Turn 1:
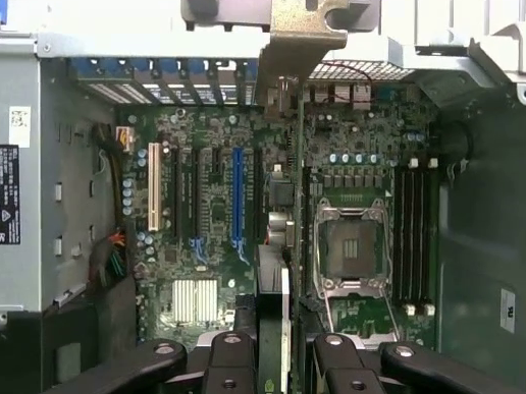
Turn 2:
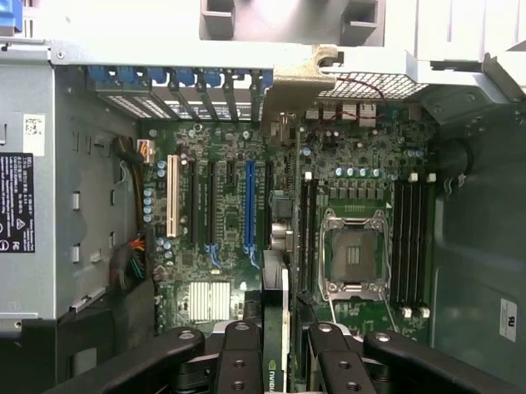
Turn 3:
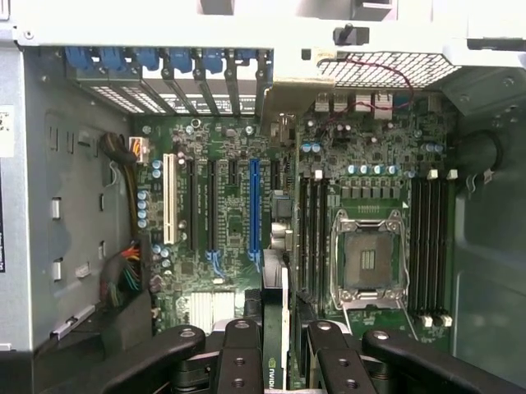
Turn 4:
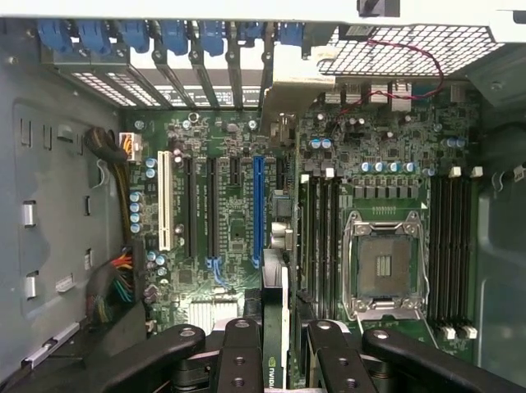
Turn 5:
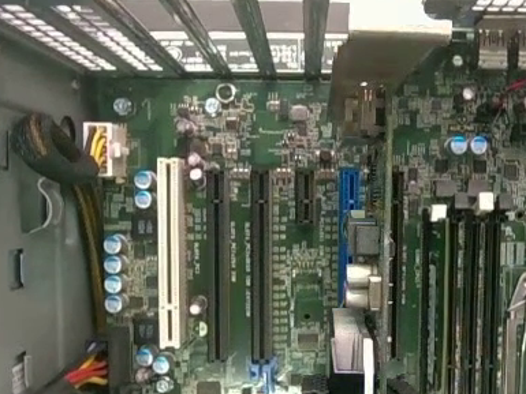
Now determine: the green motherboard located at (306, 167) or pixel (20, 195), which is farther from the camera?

the green motherboard located at (306, 167)

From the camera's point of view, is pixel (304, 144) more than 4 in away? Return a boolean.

true

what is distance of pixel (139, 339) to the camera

10.1 in

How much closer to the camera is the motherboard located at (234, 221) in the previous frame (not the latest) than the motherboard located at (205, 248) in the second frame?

2.5 in

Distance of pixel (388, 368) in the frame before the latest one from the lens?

3.7 in

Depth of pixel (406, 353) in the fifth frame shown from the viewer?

9.8 in

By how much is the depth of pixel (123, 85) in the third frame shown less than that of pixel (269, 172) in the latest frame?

1.5 in

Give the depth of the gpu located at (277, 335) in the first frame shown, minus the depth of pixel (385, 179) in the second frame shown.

-9.1 in

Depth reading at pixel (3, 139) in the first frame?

9.8 in

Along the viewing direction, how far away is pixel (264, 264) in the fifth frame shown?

10.0 in

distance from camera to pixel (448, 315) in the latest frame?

9.7 in

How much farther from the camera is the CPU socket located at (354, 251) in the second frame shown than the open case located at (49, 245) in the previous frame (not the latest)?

6.9 in

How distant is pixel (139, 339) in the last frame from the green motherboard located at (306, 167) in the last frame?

4.5 in

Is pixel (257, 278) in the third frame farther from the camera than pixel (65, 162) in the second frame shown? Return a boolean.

true

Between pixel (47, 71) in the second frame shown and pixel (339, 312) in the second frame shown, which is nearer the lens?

pixel (47, 71) in the second frame shown

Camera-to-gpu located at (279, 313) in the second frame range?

5.1 in

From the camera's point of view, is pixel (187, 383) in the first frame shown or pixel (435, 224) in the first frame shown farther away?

pixel (435, 224) in the first frame shown

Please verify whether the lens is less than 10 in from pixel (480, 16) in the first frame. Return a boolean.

false

